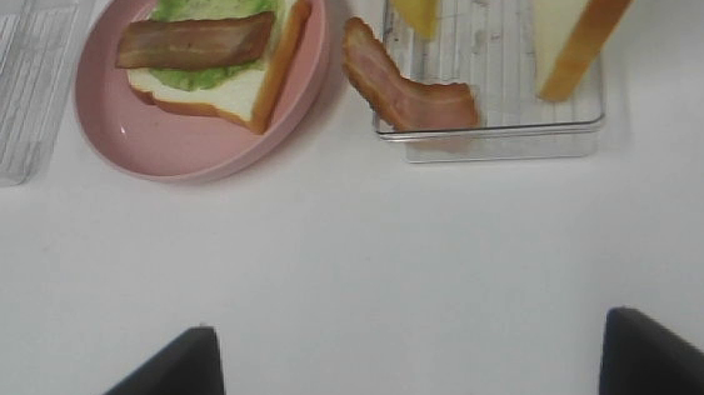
How much more forward travel do the fingers need to be level with the tray at [500, 129] (mm)? about 240 mm
Right or left: which way to slide the gripper toward the tray at [500, 129]? right
